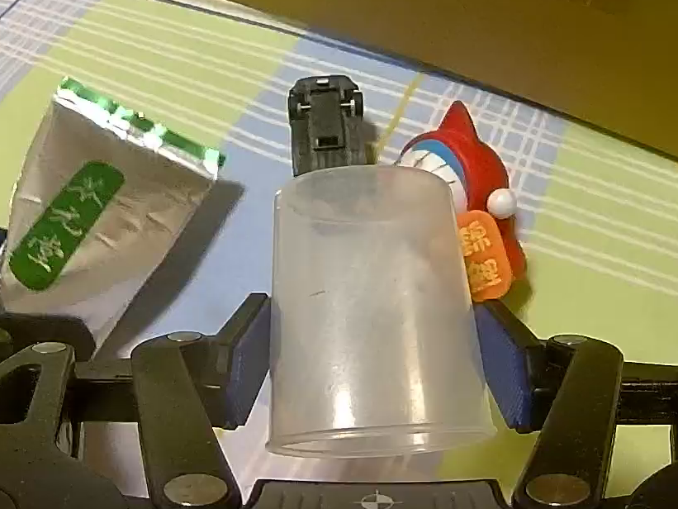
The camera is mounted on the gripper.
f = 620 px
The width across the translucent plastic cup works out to 44 millimetres.
